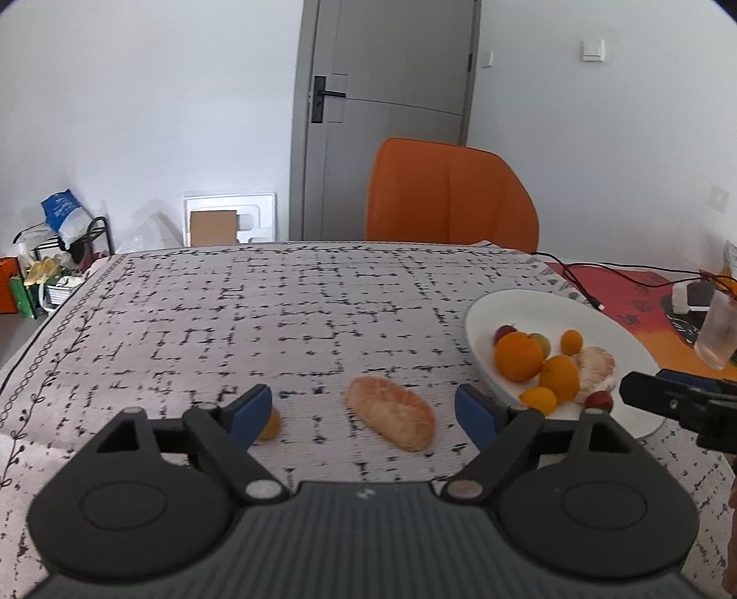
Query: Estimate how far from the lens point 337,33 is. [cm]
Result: 119.7 cm
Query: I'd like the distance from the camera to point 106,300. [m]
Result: 0.308 m
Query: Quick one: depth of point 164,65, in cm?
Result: 108.8 cm
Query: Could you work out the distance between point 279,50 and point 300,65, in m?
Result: 0.127 m
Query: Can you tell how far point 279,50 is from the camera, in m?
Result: 1.198 m
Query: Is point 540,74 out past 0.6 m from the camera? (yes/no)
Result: yes
